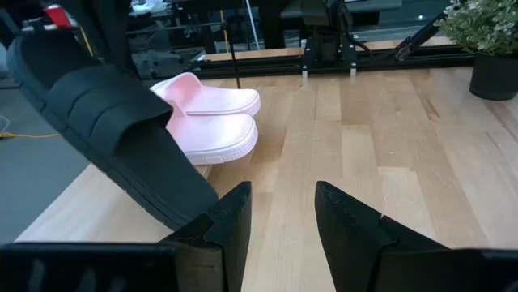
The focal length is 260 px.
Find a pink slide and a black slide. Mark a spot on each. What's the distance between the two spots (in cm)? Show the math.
Pink slide: at (202, 100), depth ≈ 46.4 cm
Black slide: at (105, 112), depth ≈ 22.7 cm
Gap across the image ≈ 6.2 cm
Depth gap = 46.4 − 22.7 = 23.7 cm
Total distance = √(gap across the image² + depth gap²) = √(6.2² + 23.7²) = 24.5 cm
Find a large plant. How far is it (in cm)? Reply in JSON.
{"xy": [479, 24], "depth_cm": 39.0}
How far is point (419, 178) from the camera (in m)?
0.354
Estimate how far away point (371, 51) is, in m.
0.644
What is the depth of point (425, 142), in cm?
40.7
